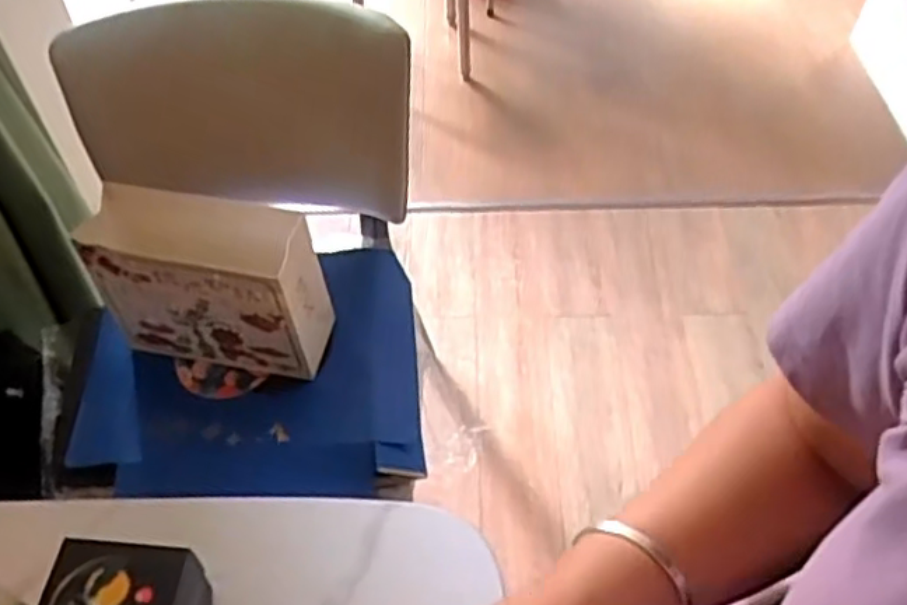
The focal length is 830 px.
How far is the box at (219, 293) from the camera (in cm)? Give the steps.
Endpoints: (82, 259), (332, 300)
Real size ≈ 32.3 cm
Size in pixels = √((332 - 82)² + (300 - 259)²) = 253 px
Distance = focal length · real size / size in pixels = 830 · 32.3 / 253 = 106.0 cm
